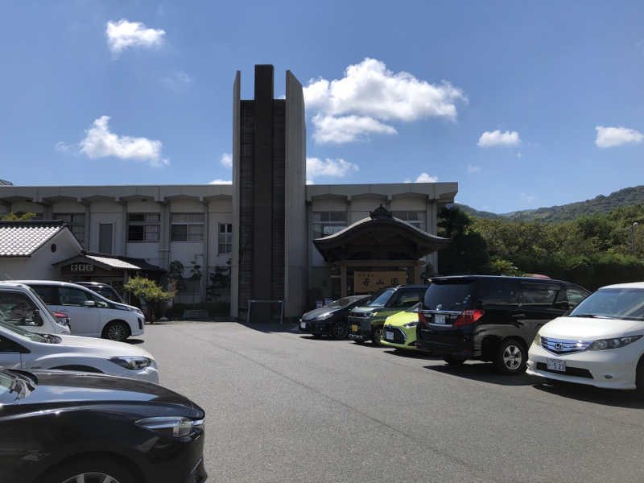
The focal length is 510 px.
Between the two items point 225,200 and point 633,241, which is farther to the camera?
point 633,241

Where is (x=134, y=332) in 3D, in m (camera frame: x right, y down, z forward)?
(-5.50, 2.66, 14.84)

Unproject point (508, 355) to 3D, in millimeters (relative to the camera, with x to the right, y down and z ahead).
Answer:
(3583, 2190, 9711)

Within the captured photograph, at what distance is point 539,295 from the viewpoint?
10289 millimetres

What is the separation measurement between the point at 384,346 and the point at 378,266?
9.68m

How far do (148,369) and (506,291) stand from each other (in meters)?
6.84

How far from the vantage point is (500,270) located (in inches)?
1291

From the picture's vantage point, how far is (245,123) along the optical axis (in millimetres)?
28500

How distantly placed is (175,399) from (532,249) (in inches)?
2107

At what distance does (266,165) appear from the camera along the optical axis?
28.2 m

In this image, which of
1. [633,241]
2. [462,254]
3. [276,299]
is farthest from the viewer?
[633,241]

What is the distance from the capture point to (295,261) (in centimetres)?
2845

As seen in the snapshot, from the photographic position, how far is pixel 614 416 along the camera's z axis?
657cm

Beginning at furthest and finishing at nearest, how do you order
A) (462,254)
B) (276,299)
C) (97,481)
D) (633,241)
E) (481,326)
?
(633,241), (462,254), (276,299), (481,326), (97,481)

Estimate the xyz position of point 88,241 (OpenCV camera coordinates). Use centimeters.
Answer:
(-1587, -3, 3428)

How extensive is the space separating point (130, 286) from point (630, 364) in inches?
922

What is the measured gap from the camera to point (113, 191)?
110 ft

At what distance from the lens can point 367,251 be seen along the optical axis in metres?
24.8

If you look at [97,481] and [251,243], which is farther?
[251,243]

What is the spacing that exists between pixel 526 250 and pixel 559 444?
166 ft

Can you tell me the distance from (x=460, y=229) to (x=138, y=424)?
3336cm

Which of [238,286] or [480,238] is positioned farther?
[480,238]

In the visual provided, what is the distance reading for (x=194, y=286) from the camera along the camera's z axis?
111 feet
